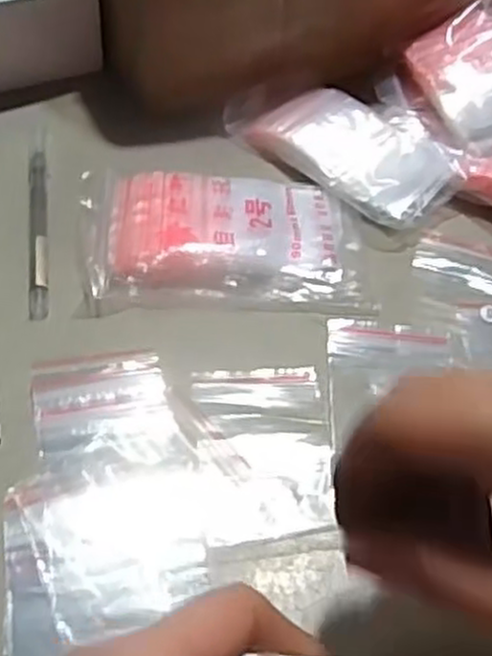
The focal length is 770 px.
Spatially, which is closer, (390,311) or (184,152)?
(390,311)

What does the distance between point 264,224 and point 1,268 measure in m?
0.139

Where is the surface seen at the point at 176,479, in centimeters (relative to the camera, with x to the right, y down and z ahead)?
(-3.0, 6.4, 32.8)

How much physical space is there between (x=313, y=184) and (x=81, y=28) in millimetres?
181

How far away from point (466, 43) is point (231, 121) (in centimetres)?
15.0

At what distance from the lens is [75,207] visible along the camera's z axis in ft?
1.352

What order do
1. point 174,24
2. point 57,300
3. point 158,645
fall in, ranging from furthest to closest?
point 174,24 > point 57,300 > point 158,645

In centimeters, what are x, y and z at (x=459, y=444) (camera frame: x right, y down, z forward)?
(5.5, 3.0, 20.6)

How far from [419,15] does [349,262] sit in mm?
192

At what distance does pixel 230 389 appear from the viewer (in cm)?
36.1

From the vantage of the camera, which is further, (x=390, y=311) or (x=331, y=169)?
(x=331, y=169)

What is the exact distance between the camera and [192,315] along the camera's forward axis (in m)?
0.384

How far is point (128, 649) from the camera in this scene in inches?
8.73

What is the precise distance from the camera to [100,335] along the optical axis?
374 millimetres

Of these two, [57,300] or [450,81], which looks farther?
[450,81]

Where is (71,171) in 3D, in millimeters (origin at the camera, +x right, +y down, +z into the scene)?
(-101, -90, 432)

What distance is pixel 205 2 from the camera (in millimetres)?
426

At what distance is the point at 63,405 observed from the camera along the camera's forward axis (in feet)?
1.134

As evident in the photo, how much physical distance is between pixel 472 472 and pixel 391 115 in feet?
1.063

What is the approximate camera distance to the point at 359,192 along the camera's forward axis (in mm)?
431

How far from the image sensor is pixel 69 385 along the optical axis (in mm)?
353

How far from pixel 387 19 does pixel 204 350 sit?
10.02 inches

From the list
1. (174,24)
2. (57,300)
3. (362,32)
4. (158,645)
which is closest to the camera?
(158,645)
